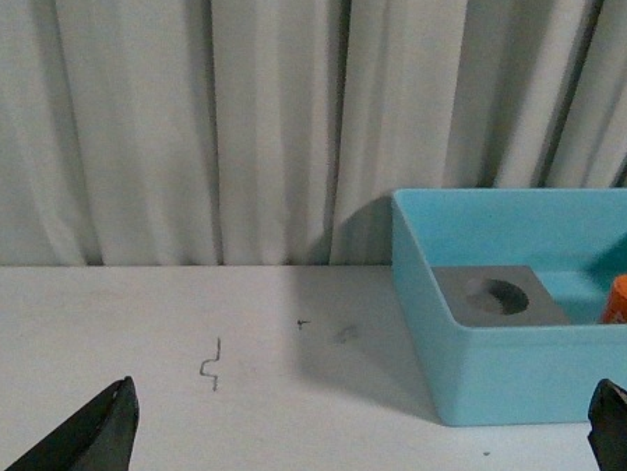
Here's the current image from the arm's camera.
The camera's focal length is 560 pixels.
> Given 900 mm, is the point at x=266, y=211 nearer the camera than that?
yep
> Please tell me the depth of the point at x=201, y=6 as seen from the camera. Tell me briefly.
That's 499 mm.
> In terms of distance to the camera, which is greater: the point at x=405, y=71 or the point at x=366, y=412? Tell me briefly.
The point at x=405, y=71, by depth.
> Determine whether the point at x=450, y=454 or the point at x=247, y=196 is closer to the camera. Tell me briefly.
The point at x=450, y=454 is closest.
> How far is the point at x=448, y=456 from where the picture was taken? Tell me briefly.
406 mm, roughly.
